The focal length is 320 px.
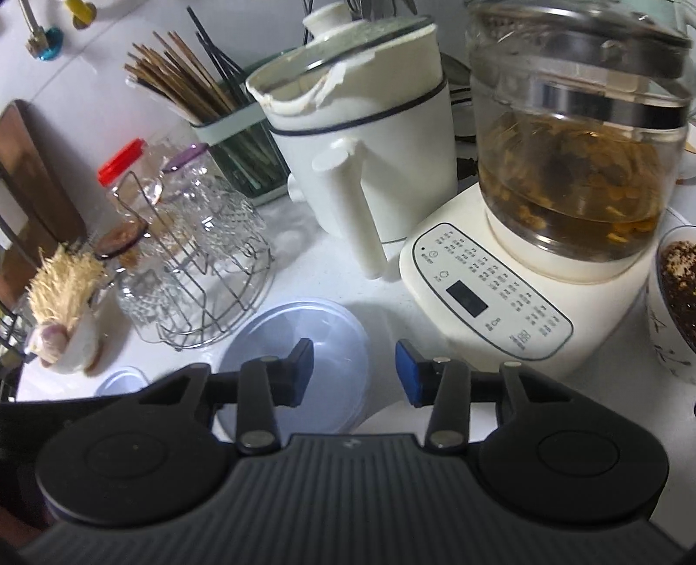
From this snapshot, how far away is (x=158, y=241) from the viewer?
9.50 inches

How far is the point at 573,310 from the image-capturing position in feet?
0.577

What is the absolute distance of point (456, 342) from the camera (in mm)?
195

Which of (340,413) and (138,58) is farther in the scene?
(138,58)

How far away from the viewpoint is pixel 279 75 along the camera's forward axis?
21.9 cm

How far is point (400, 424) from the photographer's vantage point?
159mm

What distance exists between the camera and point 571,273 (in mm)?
181

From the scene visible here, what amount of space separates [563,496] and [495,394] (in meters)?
0.047

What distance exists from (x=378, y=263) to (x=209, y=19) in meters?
0.419

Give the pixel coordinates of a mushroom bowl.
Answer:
(65, 313)

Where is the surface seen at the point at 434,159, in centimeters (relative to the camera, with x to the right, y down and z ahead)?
(7.0, -9.2, 25.9)

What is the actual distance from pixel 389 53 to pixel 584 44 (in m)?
0.128

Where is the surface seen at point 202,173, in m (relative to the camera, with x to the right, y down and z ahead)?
(-0.133, -0.083, 0.256)

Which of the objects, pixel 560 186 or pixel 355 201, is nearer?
pixel 560 186

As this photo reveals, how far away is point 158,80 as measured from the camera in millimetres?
285

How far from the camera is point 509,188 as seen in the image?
0.190 m

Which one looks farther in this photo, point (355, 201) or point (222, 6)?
point (222, 6)

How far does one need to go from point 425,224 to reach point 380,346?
0.109 metres
